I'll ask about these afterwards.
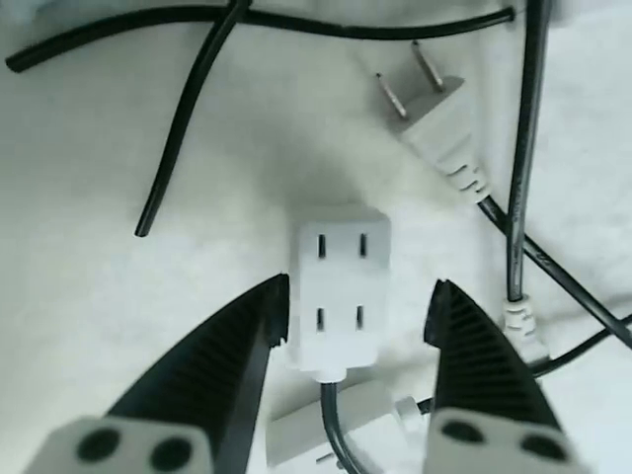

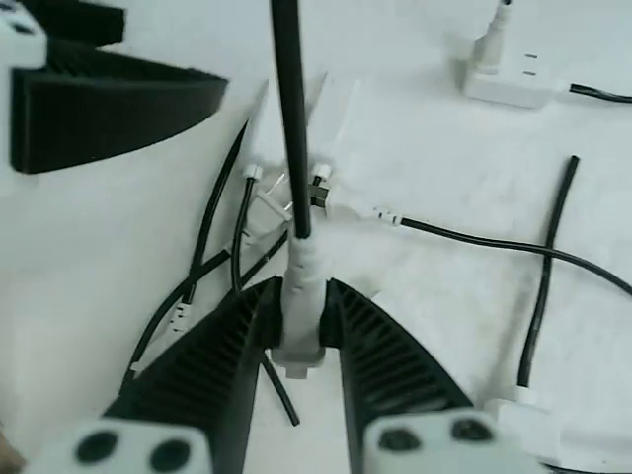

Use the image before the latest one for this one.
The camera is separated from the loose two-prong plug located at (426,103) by 5.5 inches.
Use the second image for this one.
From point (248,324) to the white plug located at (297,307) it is 0.6 inches.
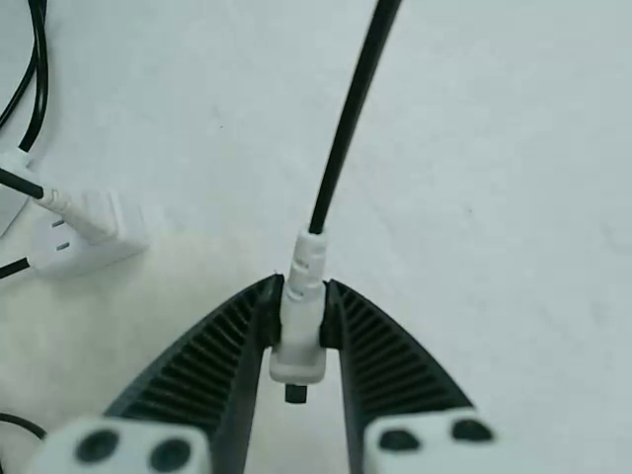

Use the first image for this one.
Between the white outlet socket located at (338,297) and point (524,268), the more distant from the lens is point (524,268).
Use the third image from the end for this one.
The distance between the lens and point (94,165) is 5.2 inches.
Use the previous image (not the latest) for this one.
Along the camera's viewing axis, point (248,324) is 4.3 inches out.
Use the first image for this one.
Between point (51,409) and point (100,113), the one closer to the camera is point (100,113).
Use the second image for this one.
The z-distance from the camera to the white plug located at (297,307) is 4.8 inches.
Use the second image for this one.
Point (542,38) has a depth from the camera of 11.2 inches.
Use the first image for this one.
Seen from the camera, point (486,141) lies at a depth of 6.2 inches.
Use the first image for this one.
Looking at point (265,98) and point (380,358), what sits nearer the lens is point (265,98).
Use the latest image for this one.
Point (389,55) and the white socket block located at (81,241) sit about 6.4 inches from each other.
